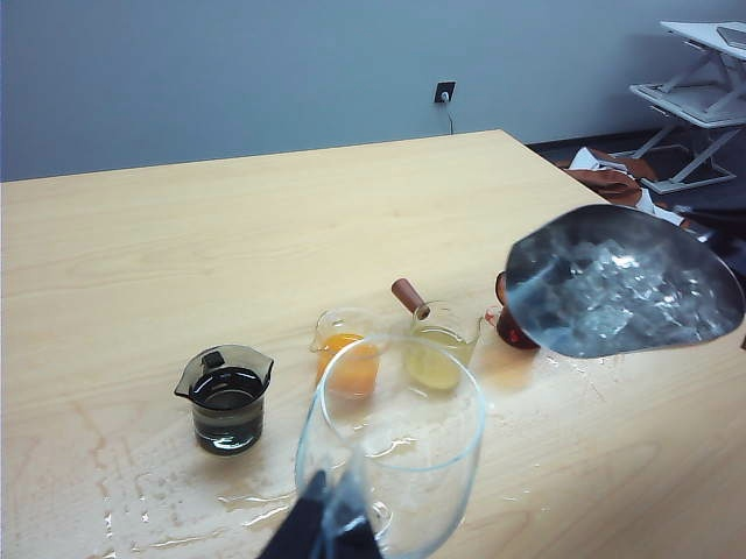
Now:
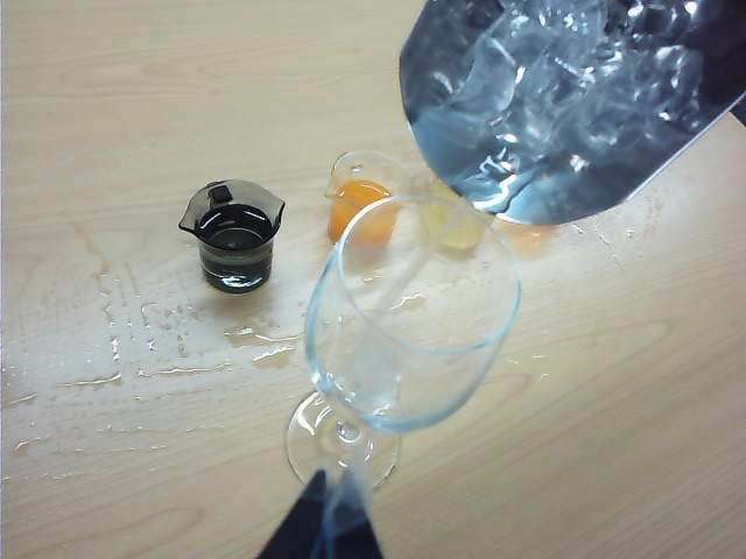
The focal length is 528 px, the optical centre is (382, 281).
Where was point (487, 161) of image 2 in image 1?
moved
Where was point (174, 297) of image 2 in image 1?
[168, 465]
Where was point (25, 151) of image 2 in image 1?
[30, 340]
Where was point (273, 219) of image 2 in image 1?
[263, 377]
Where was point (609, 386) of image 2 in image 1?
[610, 514]
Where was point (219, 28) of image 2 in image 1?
[211, 218]
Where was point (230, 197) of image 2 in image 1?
[222, 361]
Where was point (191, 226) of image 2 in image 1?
[186, 391]
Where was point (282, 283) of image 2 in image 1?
[273, 440]
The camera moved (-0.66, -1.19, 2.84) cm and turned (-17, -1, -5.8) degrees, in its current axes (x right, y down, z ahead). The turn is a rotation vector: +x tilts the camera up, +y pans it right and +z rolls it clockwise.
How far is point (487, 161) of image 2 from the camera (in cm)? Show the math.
Same point in image 1: it moved, so can't triangulate
Depth ≈ 18.2 cm
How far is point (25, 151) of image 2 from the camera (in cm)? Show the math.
Same point in image 1: (30, 340)
Lens distortion: small
Without the rotation = (30, 340) rotated by (17, 1, 5.8) degrees = (40, 146)
Disparity in x = 40 − 25 = 15 px
Pixels from centre = 40 − 382 = -342 px
Depth = (focal length × move right − pixels from centre × move ahead) / disparity = (528 × (-0.66) − (-342) × 2.84) / 15 = (-348.48 − (-971.28)) / 15 = 622.8 / 15 = 41.5 cm
